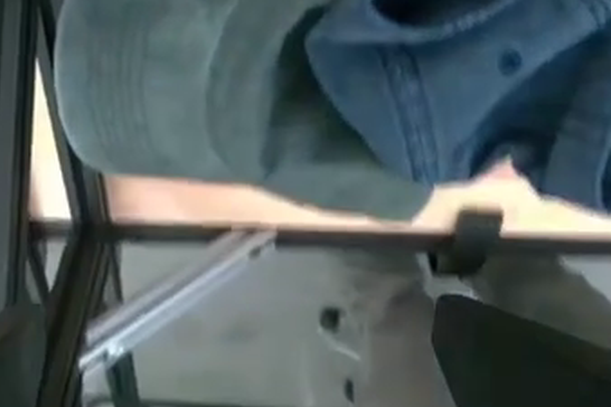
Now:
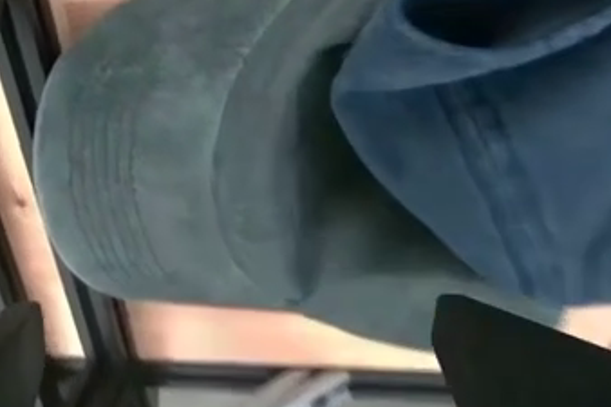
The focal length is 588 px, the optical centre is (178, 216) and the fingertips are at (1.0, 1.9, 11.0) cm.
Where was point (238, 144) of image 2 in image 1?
[233, 64]
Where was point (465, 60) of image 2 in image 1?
[403, 34]
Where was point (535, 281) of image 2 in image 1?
[421, 171]
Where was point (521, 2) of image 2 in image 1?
out of view
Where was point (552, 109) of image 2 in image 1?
[448, 61]
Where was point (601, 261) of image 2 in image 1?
[461, 158]
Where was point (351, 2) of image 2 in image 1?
out of view
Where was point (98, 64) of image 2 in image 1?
out of view
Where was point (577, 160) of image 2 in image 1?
[458, 96]
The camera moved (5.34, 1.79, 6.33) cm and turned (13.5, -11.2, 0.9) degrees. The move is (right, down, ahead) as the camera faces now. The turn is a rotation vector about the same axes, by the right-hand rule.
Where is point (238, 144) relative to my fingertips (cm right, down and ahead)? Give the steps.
In image 1: (233, 64)
Lens distortion: small
Without the rotation = (233, 64) rotated by (-13.5, 11.2, -0.9) degrees = (348, 202)
Disparity in x = 348 - 238 = 110 px
Pixels from centre = 348 - 178 = 170 px
Depth = (focal length * move right - pixels from centre * move ahead) / disparity = (588 * 5.34 - 170 * 6.33) / 110 = (3139.92 - 1076.1) / 110 = 2063.82 / 110 = 18.8 cm
Right of the camera = (x - centre x) * depth / focal length = (238 - 178) * 18.8 / 588 = 1.9 cm
Down from the camera = (y - centre y) * depth / focal length = (144 - 216) * 18.8 / 588 = -2.3 cm
From the fingertips = (right, down, depth) - fingertips = (1.9, -2.3, 18.8) - (1.0, 1.9, 11.0) = (0.9, -4.2, 7.8) cm
Would closing now pinch that exact spot? no
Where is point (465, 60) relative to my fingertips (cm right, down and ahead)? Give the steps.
In image 1: (403, 34)
Lens distortion: small
Without the rotation = (403, 34) rotated by (-13.5, 11.2, -0.9) degrees = (531, 163)
Disparity in y = 163 - 60 = 103 px
Pixels from centre = 163 - 216 = -53 px
Depth = (focal length * move down - pixels from centre * move ahead) / disparity = (588 * 1.79 - (-53) * 6.33) / 103 = (1052.52 - (-335.49)) / 103 = 1388.01 / 103 = 13.5 cm
Right of the camera = (x - centre x) * depth / focal length = (465 - 178) * 13.5 / 588 = 6.6 cm
Down from the camera = (y - centre y) * depth / focal length = (60 - 216) * 13.5 / 588 = -3.6 cm
From the fingertips = (right, down, depth) - fingertips = (6.6, -3.6, 13.5) - (1.0, 1.9, 11.0) = (5.6, -5.5, 2.5) cm
Would closing now pinch that exact spot? no
